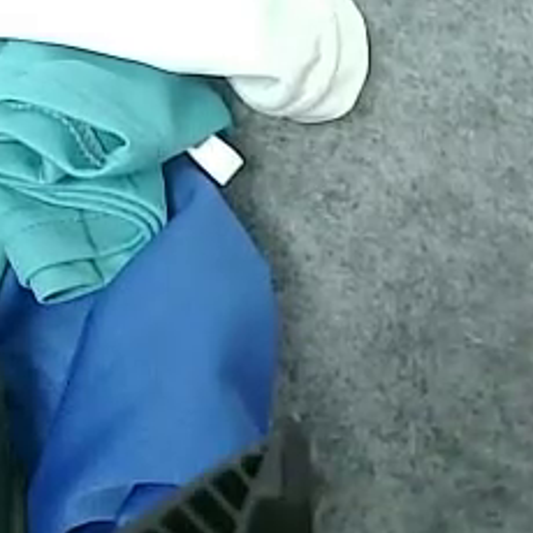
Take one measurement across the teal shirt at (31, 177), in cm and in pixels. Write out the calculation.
Real size ~ 6.2 cm
Edges: (22, 282), (44, 44)
Size in the image = sqrt((44 - 22)**2 + (282 - 44)**2) = 239 px
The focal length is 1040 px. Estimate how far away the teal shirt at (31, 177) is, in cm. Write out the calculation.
Distance from the camera = focal length * real size / size in the image = 1040 * 6.2 / 239 = 27.0 cm
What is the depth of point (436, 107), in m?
0.36
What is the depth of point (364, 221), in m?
0.34
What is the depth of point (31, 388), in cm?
26.1
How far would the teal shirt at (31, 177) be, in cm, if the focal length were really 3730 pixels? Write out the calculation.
Distance from the camera = focal length * real size / size in the image = 3730 * 6.2 / 239 = 96.8 cm
